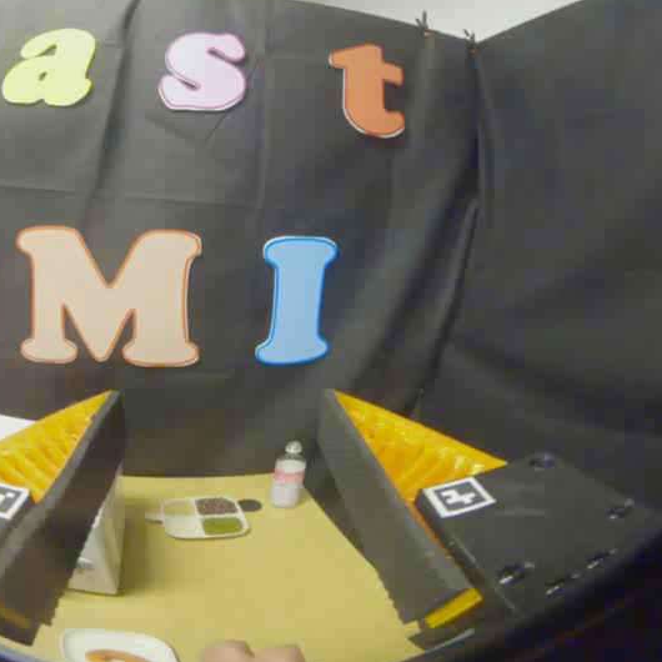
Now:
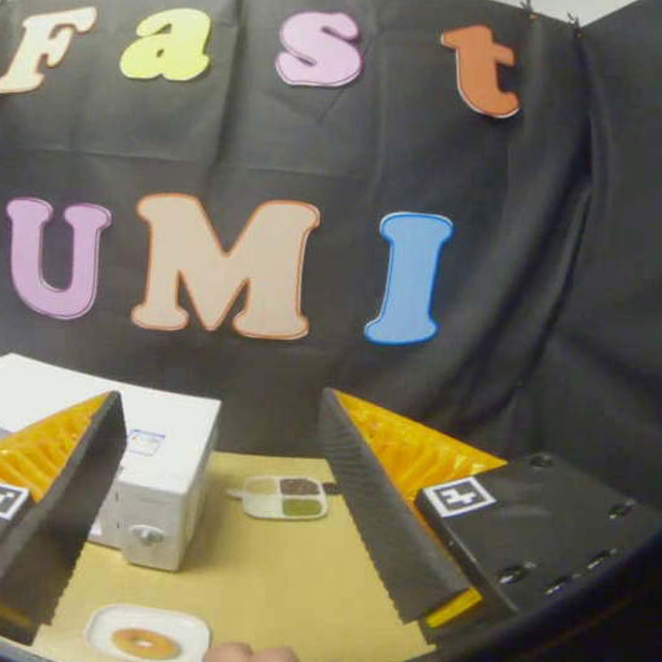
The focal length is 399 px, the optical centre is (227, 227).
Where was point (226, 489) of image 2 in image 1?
[144, 512]
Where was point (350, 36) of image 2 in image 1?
[236, 58]
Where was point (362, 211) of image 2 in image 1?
[245, 237]
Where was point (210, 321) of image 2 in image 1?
[99, 352]
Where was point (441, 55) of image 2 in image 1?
[328, 76]
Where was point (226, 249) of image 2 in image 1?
[109, 280]
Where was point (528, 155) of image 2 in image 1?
[414, 174]
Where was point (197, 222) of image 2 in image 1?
[79, 254]
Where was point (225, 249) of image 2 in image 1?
[108, 280]
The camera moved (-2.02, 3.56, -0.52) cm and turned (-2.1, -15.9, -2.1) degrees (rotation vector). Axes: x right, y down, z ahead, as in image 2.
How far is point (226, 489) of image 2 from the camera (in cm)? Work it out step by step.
Same point in image 1: (144, 512)
Lens distortion: too large to triangulate
Estimated depth ≈ 64.0 cm
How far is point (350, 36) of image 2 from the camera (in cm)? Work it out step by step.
Same point in image 1: (236, 58)
Lens distortion: too large to triangulate
Estimated depth ≈ 82.5 cm
